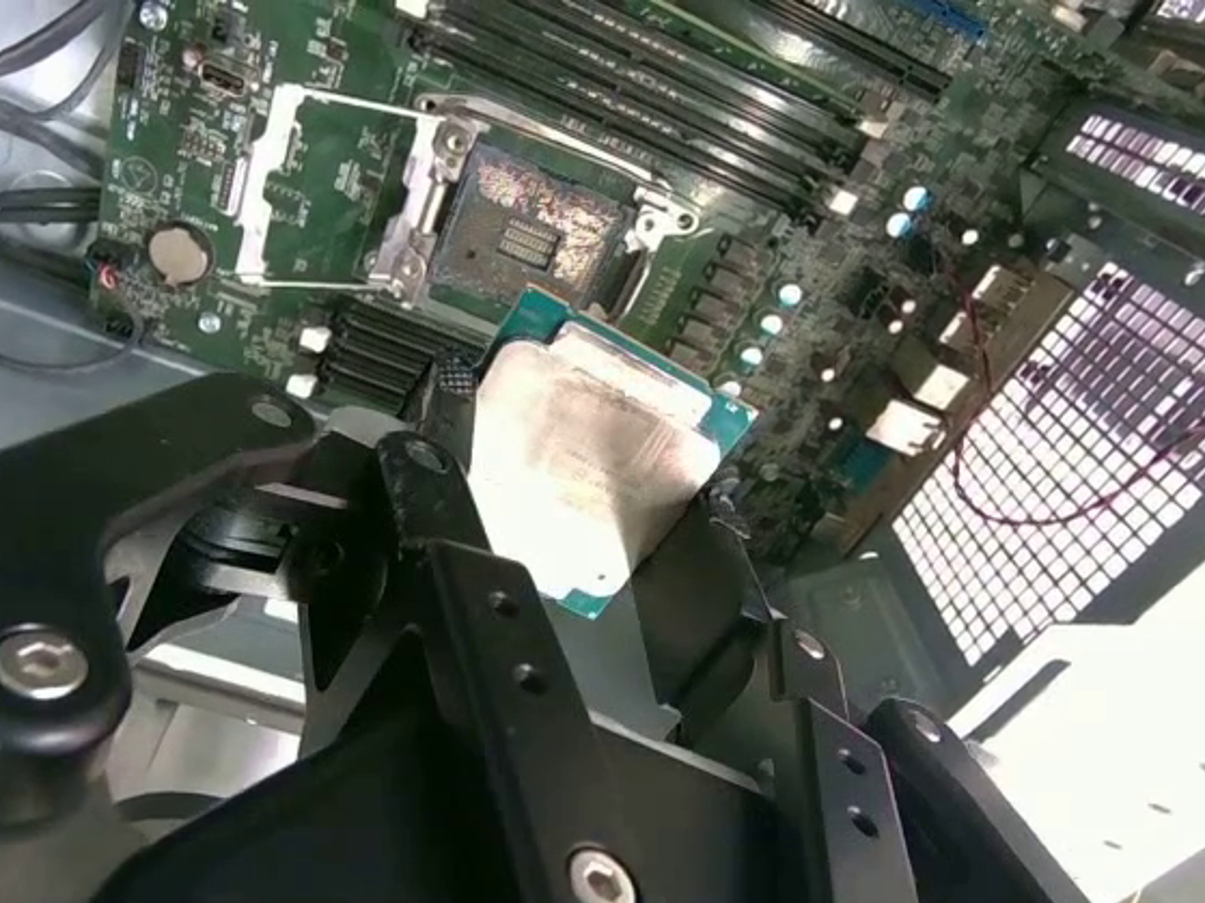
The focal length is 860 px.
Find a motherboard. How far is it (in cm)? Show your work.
Position in the image: (770, 188)
Edge pixels: (95, 280), (1020, 280)
Size in pixels = 1020 − 95 = 925 px
Real size ≈ 31.5 cm
Distance from the camera = focal length × real size ÷ size in pixels = 860 × 31.5 ÷ 925 = 29.3 cm
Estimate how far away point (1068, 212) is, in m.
0.27
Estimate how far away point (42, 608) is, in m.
0.06
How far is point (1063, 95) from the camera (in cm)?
26.8
